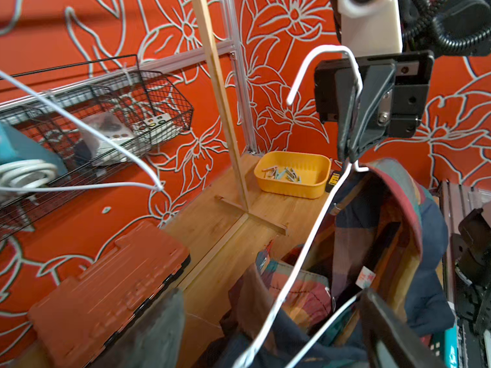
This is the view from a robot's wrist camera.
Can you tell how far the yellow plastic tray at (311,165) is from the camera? 787 millimetres
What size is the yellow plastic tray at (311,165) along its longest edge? 251 millimetres
